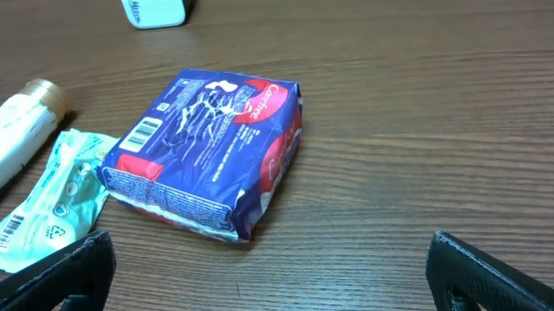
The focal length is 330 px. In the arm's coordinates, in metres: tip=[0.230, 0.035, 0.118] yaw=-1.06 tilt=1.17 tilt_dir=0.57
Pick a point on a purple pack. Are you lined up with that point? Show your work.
Purple pack: pixel (207, 153)
Where the gripper would land if lowered straight down: below the picture
Gap right in the picture ≈ -0.052 m
Gap up in the picture ≈ 0.099 m
Picture right, in the arm's axes = (cos(yaw), sin(yaw)) = (cos(-1.06), sin(-1.06)) = (0.489, -0.872)
Picture up, in the arm's axes = (-sin(yaw), cos(yaw)) = (0.872, 0.489)
Move = gap right * picture right + gap up * picture up = -0.052 * (0.489, -0.872) + 0.099 * (0.872, 0.489) = (0.061, 0.094) m
Target = tip + move = (0.230, 0.035) + (0.061, 0.094) = (0.291, 0.129) m
Distance to move = sqrt(0.061^2 + 0.094^2) = 0.112 m
Lined up (within 0.02 m)? 0.112 >= 0.02, so no
